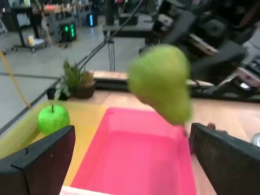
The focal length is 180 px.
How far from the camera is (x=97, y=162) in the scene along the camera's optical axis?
371mm

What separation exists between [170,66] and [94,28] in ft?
19.68

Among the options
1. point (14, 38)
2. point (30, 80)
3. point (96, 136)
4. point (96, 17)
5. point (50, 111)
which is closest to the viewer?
point (96, 136)

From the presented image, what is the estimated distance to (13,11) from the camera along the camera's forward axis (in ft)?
11.54

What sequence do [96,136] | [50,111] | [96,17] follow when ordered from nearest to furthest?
[96,136]
[50,111]
[96,17]

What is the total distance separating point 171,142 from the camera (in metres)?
0.43

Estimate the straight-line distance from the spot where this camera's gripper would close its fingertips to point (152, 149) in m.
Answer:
0.33

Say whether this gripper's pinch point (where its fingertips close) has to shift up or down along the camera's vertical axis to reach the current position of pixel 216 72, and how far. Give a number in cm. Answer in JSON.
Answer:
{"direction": "up", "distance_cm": 5.2}

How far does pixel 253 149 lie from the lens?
7.3cm

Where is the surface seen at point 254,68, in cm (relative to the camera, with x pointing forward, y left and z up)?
(22.2, -14.9, 3.4)

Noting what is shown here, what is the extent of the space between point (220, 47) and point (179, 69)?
14.8 cm

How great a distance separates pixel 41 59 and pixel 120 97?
343.0 cm

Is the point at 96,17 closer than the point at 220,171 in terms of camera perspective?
No

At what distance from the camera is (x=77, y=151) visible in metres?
0.40

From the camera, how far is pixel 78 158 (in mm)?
380

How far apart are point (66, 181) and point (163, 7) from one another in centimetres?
35.2

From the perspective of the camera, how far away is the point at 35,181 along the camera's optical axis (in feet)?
0.20

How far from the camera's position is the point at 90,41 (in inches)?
183.14

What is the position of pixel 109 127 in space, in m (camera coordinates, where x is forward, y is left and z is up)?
(0.452, 0.053, -0.078)

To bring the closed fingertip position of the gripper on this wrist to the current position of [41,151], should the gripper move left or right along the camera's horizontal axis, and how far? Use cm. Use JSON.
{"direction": "left", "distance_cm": 3.6}

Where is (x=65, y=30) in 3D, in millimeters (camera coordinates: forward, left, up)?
(4404, 1659, 1741)

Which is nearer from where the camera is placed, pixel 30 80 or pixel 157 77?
pixel 157 77

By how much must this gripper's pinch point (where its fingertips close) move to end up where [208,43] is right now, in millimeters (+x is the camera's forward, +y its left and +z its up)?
(133, -103, 93)

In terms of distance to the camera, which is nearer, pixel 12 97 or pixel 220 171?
pixel 220 171

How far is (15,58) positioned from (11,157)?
13.923 ft

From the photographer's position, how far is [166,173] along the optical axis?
1.181 ft

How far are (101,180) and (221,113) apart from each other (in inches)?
15.78
